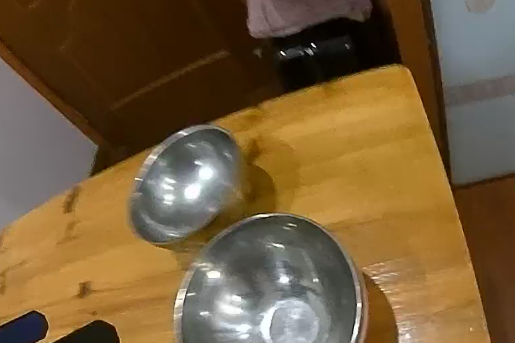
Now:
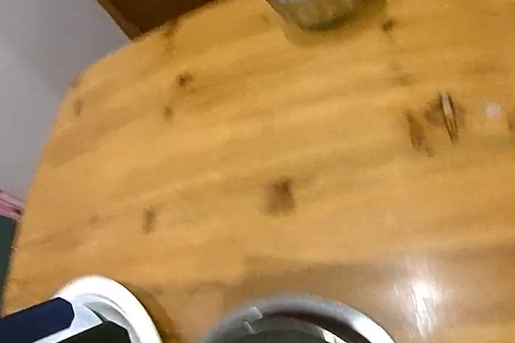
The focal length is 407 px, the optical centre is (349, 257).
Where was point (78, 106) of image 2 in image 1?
[4, 280]
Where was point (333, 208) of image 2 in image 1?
out of view
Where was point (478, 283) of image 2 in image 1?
out of view
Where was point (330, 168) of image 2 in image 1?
out of view
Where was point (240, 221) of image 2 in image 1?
out of view
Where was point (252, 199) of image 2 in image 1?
out of view
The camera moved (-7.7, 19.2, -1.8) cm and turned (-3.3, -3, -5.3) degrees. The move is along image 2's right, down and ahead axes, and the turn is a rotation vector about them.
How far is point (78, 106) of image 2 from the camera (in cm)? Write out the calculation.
Same point in image 1: (4, 280)
Lens distortion: too large to triangulate
Estimated depth: about 48.6 cm
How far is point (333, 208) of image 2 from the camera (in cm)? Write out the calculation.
Same point in image 1: out of view, so can't triangulate
Estimated depth: about 29.2 cm
